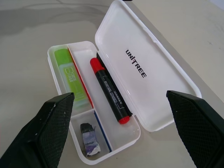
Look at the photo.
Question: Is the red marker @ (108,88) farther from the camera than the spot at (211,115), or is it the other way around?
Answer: red marker @ (108,88)

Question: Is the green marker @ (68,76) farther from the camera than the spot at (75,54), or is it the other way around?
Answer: spot at (75,54)

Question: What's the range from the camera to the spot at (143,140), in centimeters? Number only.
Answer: 20.8

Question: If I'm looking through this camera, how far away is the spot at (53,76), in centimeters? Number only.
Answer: 23.9

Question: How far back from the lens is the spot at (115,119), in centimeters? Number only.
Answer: 21.8

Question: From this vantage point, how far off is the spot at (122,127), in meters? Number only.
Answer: 0.211

